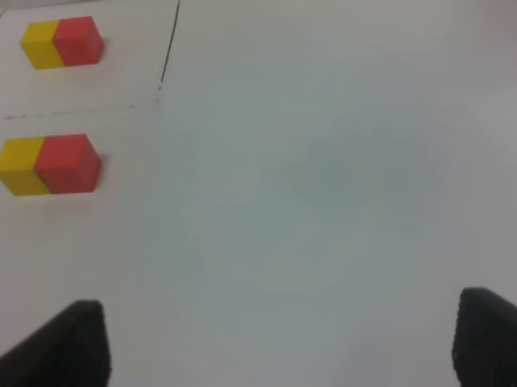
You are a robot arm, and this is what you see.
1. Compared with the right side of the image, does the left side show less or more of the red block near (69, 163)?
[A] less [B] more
B
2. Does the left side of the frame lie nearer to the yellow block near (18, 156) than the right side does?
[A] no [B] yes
B
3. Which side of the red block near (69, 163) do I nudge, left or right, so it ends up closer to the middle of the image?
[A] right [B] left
B
